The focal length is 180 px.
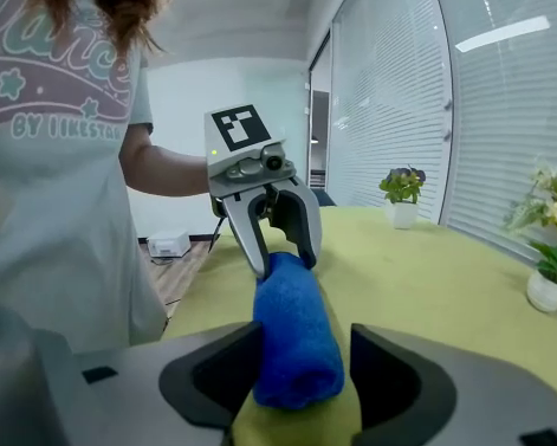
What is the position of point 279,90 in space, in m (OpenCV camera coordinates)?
(-0.029, -1.747, 2.082)

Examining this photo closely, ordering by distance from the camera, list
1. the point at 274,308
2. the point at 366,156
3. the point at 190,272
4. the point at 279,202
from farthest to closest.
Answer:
the point at 190,272 → the point at 366,156 → the point at 279,202 → the point at 274,308

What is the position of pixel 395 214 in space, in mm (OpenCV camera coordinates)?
(283, -24, 378)

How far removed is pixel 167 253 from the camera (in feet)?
6.814

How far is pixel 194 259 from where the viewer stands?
6.664 ft

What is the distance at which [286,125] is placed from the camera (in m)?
2.204

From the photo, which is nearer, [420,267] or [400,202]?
[420,267]

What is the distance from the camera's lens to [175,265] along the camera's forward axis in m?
1.908

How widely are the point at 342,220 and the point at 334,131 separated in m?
1.107

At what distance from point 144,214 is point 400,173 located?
3.081 m

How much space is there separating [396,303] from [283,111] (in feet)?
8.307

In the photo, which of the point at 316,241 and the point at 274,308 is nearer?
the point at 274,308

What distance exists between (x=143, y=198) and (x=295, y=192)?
296.6 centimetres

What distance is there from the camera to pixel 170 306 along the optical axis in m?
1.262

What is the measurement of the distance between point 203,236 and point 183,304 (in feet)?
8.484

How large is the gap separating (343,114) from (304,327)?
4.525 ft

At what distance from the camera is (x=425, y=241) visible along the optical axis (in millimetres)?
302

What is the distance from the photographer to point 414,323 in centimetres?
12.1

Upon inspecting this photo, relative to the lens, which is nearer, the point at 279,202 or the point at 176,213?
the point at 279,202

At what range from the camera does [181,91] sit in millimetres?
2066

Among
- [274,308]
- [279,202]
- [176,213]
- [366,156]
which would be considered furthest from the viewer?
[176,213]

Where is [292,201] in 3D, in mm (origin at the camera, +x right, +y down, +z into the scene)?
(17, -25, 210)

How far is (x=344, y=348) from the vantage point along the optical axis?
11.2 cm
